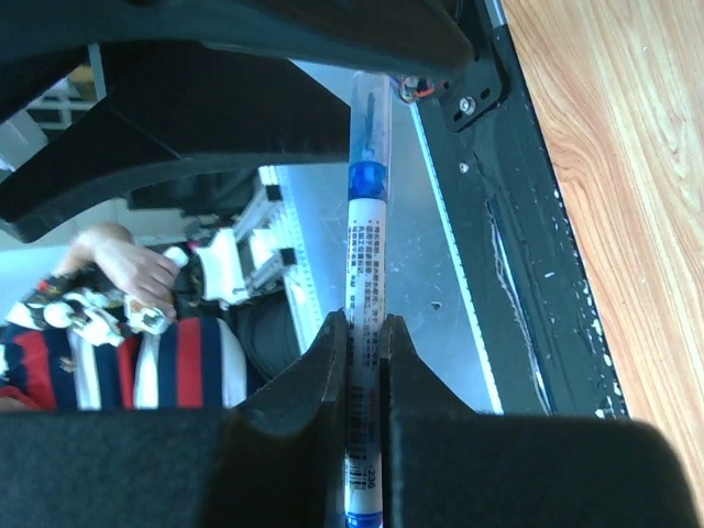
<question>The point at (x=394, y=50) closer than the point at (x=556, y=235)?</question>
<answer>yes</answer>
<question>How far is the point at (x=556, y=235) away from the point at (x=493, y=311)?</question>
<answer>9.2cm</answer>
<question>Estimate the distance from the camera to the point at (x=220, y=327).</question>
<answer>105.4cm</answer>
